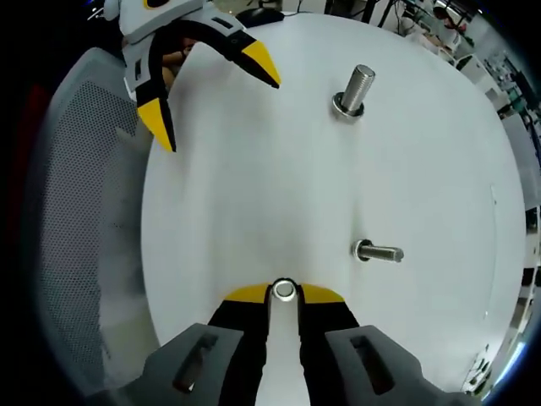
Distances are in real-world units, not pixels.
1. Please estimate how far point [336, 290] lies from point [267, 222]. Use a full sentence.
The estimated distance from point [267, 222] to point [336, 290] is 8.5 centimeters.
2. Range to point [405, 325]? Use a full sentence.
The camera is separated from point [405, 325] by 12.8 centimeters.
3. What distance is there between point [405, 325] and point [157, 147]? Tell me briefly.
Straight-line distance, point [405, 325] to point [157, 147]: 35.0 centimeters.
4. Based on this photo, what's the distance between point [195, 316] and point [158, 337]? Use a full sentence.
As the crow flies, point [195, 316] to point [158, 337] is 7.4 centimeters.
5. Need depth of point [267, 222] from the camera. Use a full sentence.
From where the picture was taken, point [267, 222] is about 15.1 centimeters away.
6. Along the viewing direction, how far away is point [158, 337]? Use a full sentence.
The z-distance from the camera to point [158, 337] is 13.2 centimeters.
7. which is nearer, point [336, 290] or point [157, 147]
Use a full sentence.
In this photo, of point [336, 290] and point [157, 147], the one closer to the camera is point [336, 290].
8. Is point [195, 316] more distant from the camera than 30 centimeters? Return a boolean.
False
